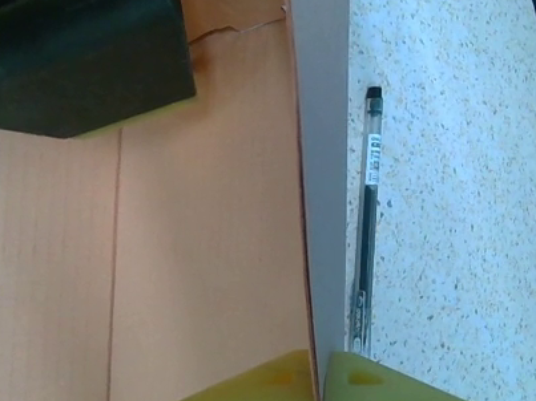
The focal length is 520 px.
(1) teleop check: sideways distance from claw to the paper box seen at (206, 260), in millimetres? Just the number. Positive means right.
Solution: -33
(2) Looking down the gripper's axis, how far ahead of the tips is the paper box seen at (206, 260), in millimetres? Just the number.
Solution: 57
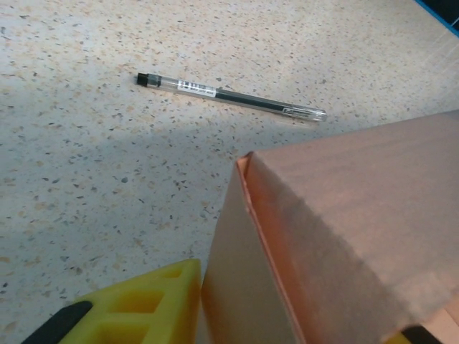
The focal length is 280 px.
(3) teleop check: sideways distance from claw to the paper box seen at (337, 236), in millimetres? Just the number. Use signs: + is right.
Solution: +20
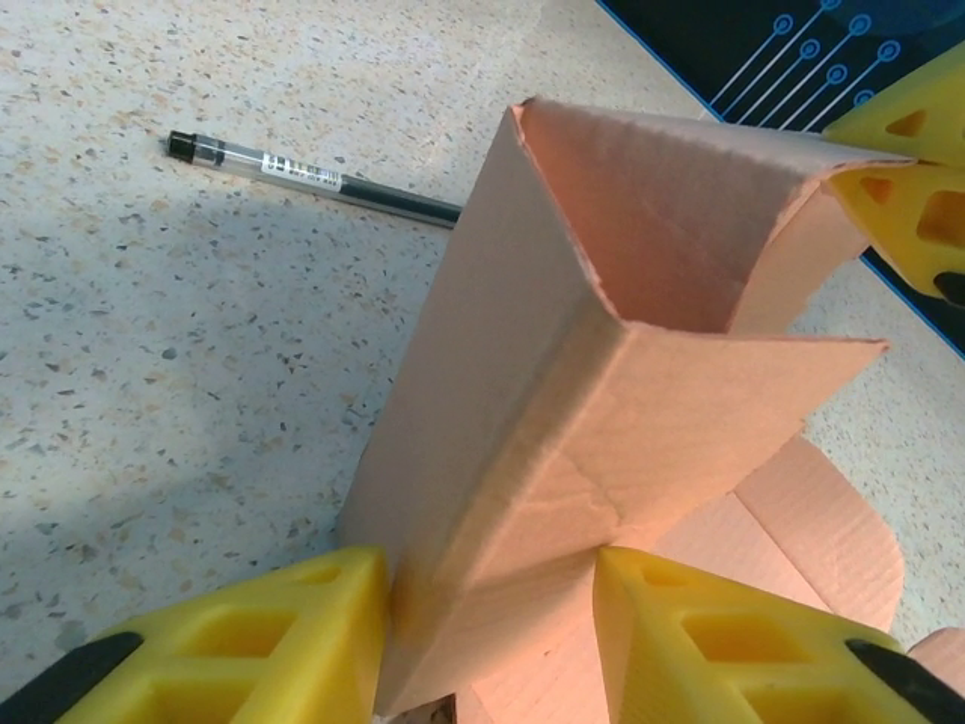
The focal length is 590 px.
(4) teleop check: sideways distance from claw to the paper box seen at (603, 392), in millimetres? Just the number. Count right as positive.
Solution: +11
